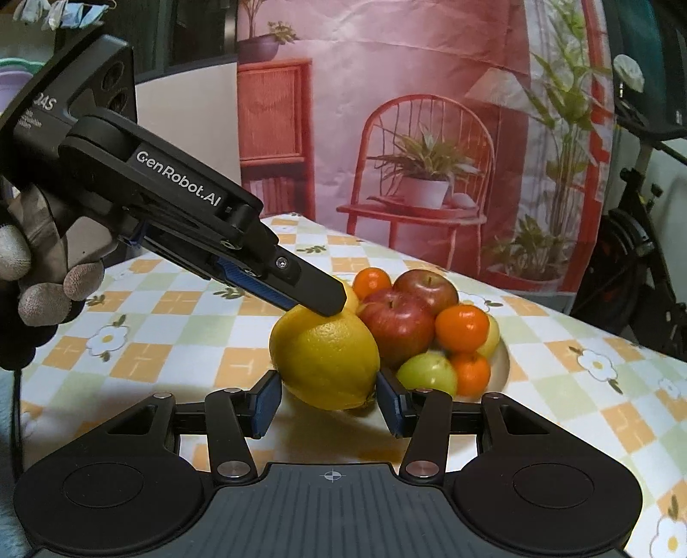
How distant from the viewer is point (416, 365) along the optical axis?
20.5 centimetres

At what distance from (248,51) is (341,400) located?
0.915 meters

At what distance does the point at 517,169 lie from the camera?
0.797 metres

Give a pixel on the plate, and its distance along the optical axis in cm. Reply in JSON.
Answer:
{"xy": [500, 365], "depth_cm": 23.2}

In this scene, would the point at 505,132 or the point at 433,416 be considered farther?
the point at 505,132

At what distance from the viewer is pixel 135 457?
0.054 m

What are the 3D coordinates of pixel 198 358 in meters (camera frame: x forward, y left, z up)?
(0.273, 0.119, -0.053)

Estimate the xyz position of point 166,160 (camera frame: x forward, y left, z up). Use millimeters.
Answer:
(88, 54, 46)

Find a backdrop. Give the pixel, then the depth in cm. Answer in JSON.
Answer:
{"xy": [430, 129], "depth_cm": 76.2}

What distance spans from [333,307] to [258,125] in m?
0.816

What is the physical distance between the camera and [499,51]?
612 millimetres

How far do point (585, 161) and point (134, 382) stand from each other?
1.272 metres

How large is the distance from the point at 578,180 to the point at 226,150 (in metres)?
1.277

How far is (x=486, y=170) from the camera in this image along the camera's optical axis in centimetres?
80.9

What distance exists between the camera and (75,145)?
2.85 inches

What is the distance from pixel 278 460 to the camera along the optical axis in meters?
0.187

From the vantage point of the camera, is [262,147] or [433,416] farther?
[262,147]

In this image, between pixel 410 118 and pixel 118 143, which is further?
pixel 410 118

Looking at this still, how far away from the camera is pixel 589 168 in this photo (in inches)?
29.48
